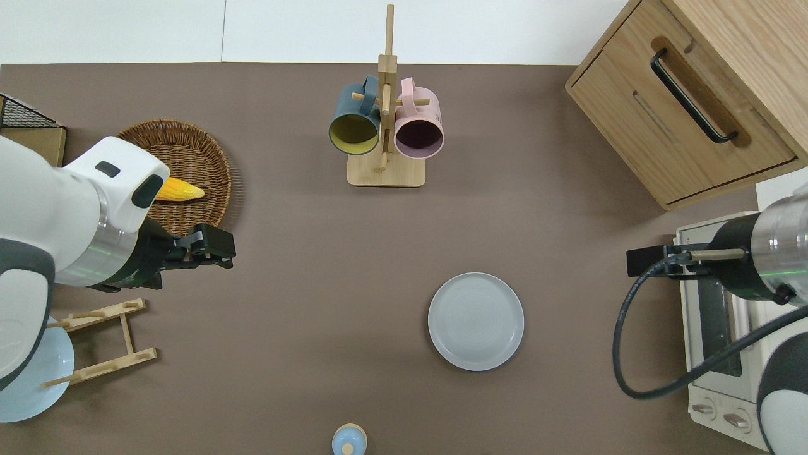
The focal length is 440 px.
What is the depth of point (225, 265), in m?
0.525
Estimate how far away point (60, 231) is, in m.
0.310
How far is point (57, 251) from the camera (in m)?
0.312
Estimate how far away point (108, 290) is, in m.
0.488
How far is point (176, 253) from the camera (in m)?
0.449
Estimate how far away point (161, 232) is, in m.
0.429
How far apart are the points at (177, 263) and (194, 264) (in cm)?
1.8
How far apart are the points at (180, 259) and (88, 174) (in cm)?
13.2
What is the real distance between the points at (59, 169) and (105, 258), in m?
0.075
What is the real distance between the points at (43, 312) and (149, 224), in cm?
14.2
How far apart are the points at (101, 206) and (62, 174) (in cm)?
3.3
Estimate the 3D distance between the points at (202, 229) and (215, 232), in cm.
1.9
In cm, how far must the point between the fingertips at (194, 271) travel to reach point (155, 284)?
4.5
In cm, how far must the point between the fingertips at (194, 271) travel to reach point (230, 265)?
5.0
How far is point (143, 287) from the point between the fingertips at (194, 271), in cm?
5.7
